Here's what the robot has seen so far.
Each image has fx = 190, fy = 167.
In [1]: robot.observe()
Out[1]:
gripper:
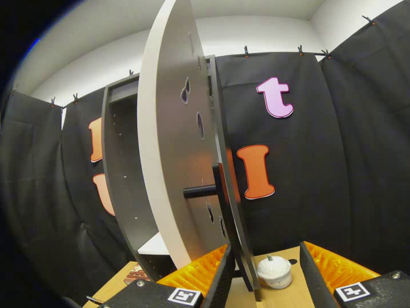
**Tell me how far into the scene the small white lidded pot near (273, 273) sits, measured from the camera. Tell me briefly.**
Roughly 37.0 centimetres from the viewpoint.

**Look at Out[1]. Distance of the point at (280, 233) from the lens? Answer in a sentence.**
The point at (280, 233) sits about 65.7 centimetres away.

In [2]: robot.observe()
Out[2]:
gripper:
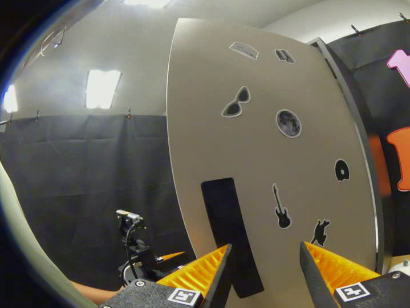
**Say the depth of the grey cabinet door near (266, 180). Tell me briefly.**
Roughly 16.4 centimetres.

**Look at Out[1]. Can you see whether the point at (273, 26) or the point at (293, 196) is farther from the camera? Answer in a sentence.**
The point at (273, 26) lies farther out.

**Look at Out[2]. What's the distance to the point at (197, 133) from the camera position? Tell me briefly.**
Close to 15.7 centimetres.

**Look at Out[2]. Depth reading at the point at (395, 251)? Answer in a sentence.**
It's about 27.8 centimetres away.

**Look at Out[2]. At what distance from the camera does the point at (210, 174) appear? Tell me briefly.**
Roughly 15.0 centimetres from the viewpoint.

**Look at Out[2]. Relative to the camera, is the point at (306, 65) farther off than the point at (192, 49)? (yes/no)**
Yes

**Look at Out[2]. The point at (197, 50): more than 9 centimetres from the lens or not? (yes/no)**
Yes

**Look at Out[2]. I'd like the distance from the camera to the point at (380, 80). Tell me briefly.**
Estimated at 36.3 centimetres.

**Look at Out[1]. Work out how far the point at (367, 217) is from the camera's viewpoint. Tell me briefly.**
Looks like 56.6 centimetres.

